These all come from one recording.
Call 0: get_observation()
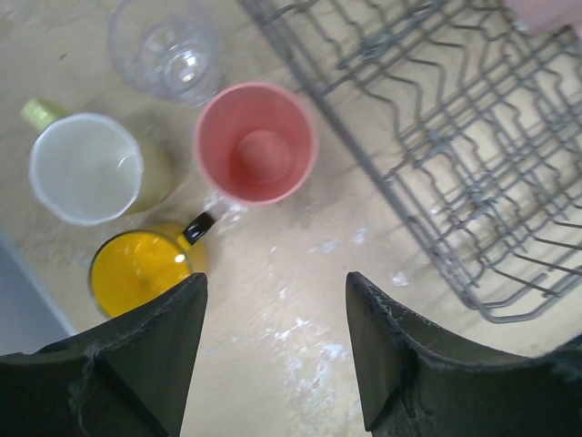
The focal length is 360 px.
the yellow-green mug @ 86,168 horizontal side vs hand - Left.
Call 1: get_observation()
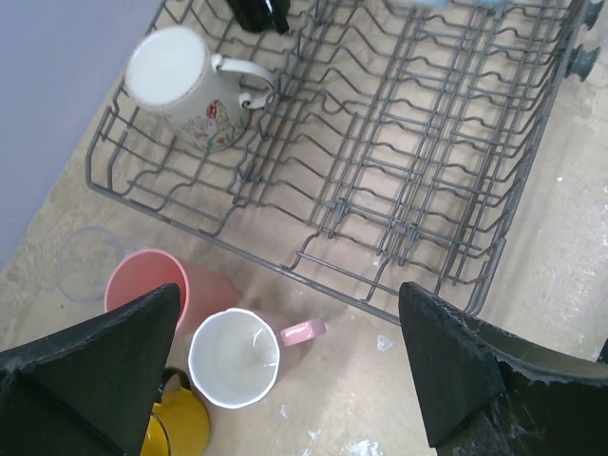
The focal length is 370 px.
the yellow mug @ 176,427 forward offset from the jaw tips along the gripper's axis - 18 mm.
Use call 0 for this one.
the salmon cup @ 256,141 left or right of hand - Left.
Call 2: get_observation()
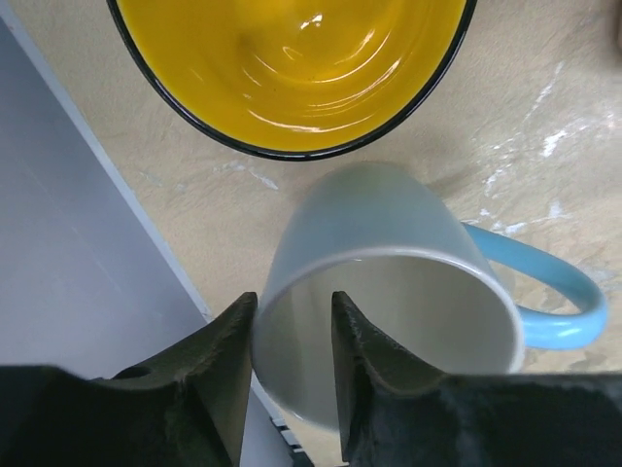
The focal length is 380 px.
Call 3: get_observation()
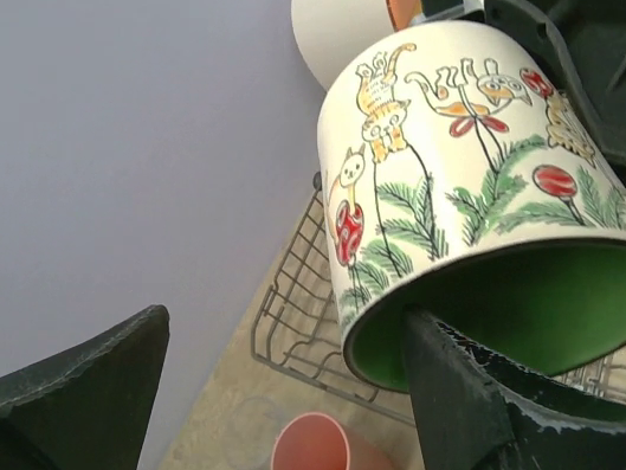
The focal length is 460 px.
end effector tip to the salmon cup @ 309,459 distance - 388 mm.
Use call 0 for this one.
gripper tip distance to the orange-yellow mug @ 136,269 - 280 mm.
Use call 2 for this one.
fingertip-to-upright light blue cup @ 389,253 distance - 62 mm.
